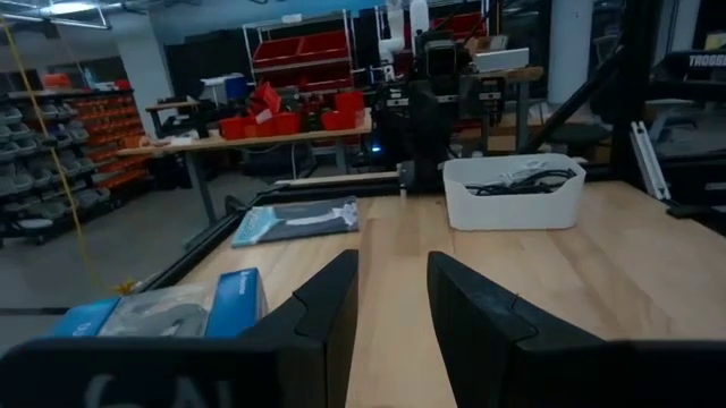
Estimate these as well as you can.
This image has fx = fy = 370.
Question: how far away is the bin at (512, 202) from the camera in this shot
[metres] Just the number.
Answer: 0.53

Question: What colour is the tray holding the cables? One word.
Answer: White

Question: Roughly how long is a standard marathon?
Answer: About 42 kilometres

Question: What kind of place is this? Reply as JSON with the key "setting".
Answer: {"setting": "workshop or lab"}

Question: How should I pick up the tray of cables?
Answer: Grip its rim and keep it level.

